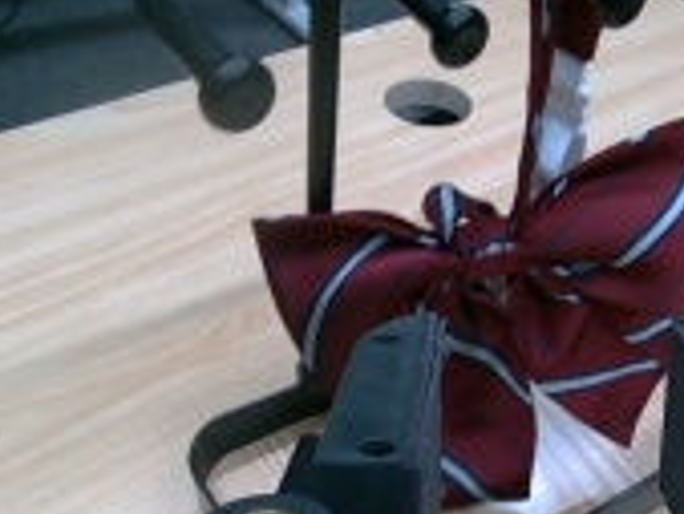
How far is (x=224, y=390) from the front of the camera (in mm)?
343

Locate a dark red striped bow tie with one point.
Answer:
(503, 289)

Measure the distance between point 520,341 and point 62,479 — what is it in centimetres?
16.6

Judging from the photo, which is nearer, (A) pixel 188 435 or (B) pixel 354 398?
(B) pixel 354 398

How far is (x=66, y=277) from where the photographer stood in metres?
0.388

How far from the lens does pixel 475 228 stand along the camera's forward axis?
0.807ft

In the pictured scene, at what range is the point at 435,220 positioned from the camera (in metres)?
0.250

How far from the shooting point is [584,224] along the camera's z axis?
239 mm

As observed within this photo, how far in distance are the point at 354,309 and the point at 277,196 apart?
0.188 meters

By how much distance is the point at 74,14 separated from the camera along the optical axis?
6.209 feet

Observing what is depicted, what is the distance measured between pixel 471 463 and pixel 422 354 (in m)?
0.198

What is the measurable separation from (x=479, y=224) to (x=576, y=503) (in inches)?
4.51

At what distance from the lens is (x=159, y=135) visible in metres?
0.467

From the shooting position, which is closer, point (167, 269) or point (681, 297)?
point (681, 297)

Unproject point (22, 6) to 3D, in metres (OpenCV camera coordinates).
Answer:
(-0.625, -0.494, 1.910)

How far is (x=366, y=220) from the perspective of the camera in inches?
9.92

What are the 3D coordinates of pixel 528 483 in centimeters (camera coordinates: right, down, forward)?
(6.2, 7.6, 28.4)

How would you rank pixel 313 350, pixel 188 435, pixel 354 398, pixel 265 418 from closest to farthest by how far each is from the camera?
pixel 354 398, pixel 313 350, pixel 265 418, pixel 188 435
